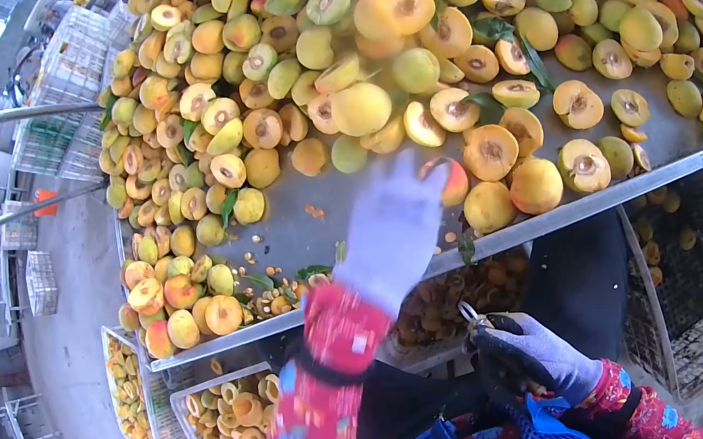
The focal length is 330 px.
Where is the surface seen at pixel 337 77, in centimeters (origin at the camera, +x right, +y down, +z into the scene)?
(-2.2, -17.1, 36.8)

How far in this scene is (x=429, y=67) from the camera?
0.361 metres

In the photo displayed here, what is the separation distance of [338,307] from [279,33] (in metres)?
0.406

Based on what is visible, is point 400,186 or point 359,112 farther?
point 359,112

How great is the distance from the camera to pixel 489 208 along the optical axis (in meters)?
0.353

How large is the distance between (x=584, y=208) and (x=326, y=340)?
11.91 inches

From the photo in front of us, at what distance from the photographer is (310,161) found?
478 millimetres

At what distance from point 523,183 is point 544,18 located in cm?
25.2

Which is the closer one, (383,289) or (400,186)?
(383,289)

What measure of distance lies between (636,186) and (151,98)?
0.731 meters

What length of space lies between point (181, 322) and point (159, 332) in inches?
2.77

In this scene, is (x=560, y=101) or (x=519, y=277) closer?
(x=560, y=101)

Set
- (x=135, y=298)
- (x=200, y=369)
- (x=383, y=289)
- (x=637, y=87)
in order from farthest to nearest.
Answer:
(x=200, y=369)
(x=135, y=298)
(x=637, y=87)
(x=383, y=289)

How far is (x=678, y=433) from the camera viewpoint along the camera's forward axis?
14.7 cm

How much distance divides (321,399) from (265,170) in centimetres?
36.2

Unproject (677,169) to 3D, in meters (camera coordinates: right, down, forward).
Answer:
(0.383, -0.079, 0.242)

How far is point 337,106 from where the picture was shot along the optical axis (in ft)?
1.290

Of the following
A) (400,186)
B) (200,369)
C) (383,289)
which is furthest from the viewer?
(200,369)

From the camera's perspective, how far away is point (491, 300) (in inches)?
21.29

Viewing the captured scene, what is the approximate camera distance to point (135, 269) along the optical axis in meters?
0.518

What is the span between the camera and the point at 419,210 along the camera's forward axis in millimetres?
268

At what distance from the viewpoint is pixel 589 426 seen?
0.231 m

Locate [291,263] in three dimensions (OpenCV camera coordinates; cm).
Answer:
(-9.1, 6.5, 48.3)
